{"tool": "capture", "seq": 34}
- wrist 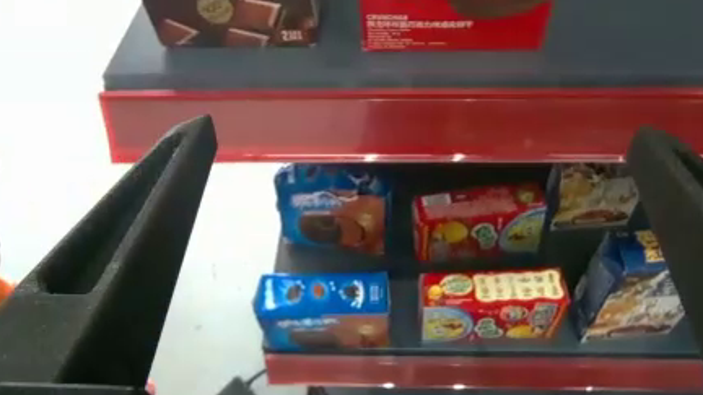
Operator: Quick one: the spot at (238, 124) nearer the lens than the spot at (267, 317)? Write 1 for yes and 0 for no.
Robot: 1
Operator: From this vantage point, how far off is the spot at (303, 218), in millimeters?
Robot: 607 millimeters.
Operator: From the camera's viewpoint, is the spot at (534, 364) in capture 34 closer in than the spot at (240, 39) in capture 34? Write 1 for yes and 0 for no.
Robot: 0
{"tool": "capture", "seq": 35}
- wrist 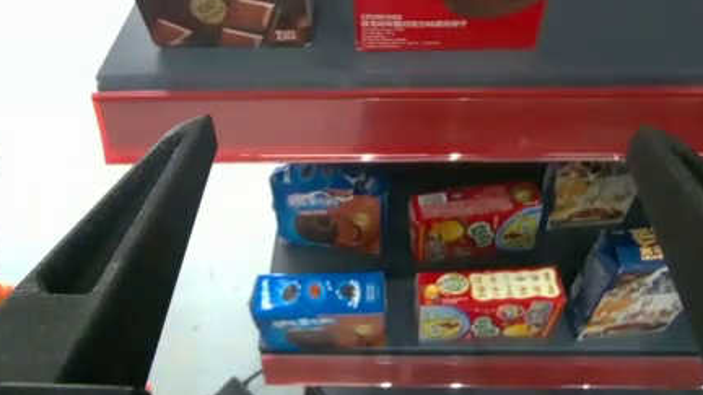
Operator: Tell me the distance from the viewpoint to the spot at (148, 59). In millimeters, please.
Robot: 286 millimeters.
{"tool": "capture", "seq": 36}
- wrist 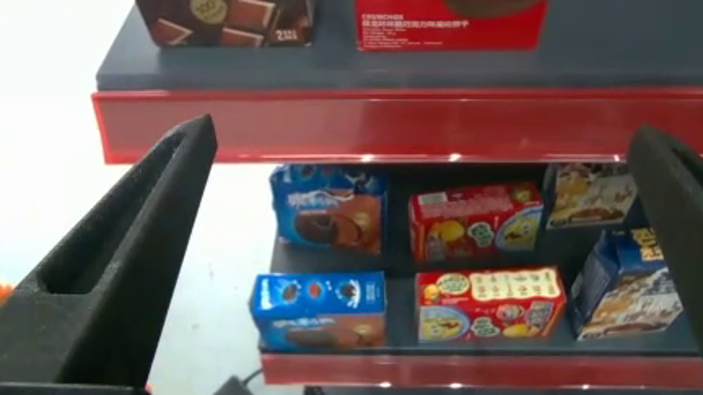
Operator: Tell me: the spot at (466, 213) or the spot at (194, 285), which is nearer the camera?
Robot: The spot at (466, 213).
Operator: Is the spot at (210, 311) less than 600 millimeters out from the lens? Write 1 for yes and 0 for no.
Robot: 0
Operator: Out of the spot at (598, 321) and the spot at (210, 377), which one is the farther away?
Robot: The spot at (210, 377).
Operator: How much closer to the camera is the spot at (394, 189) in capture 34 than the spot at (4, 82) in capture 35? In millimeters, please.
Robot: 912 millimeters.
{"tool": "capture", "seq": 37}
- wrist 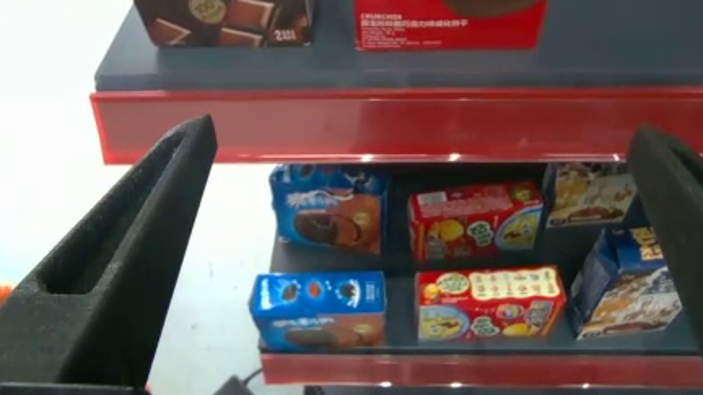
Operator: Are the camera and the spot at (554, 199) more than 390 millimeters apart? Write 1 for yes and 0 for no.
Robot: 1
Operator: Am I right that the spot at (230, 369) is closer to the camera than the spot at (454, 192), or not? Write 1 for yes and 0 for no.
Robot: 0
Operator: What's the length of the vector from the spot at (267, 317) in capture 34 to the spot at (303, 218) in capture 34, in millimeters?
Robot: 118 millimeters.
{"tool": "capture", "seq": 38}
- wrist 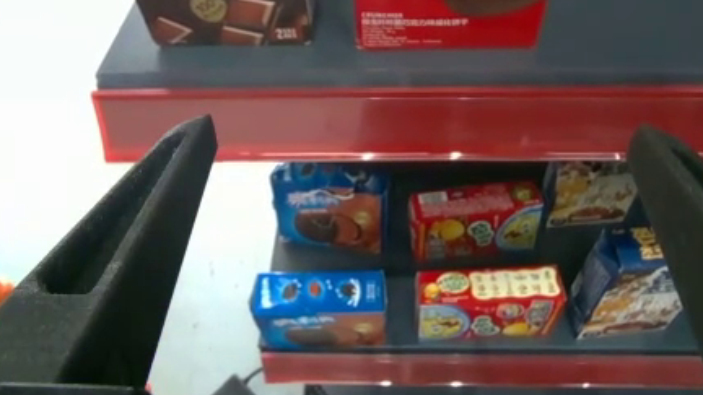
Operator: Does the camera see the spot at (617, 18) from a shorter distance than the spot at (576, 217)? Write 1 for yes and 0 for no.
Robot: 1
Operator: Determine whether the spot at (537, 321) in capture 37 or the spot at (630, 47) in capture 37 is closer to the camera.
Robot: The spot at (630, 47) in capture 37.
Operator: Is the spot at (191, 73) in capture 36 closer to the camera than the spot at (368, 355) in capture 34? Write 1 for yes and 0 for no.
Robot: 1
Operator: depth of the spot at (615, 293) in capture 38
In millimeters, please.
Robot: 493 millimeters.
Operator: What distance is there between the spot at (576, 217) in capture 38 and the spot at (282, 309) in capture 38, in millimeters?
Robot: 338 millimeters.
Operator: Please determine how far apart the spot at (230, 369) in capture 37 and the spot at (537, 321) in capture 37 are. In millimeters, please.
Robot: 690 millimeters.
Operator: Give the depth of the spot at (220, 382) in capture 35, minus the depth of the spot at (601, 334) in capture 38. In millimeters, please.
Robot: 489 millimeters.
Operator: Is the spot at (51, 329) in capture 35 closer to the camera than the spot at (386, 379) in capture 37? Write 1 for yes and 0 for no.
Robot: 1
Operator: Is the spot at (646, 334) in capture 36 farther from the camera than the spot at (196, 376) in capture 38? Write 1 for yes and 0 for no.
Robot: 0
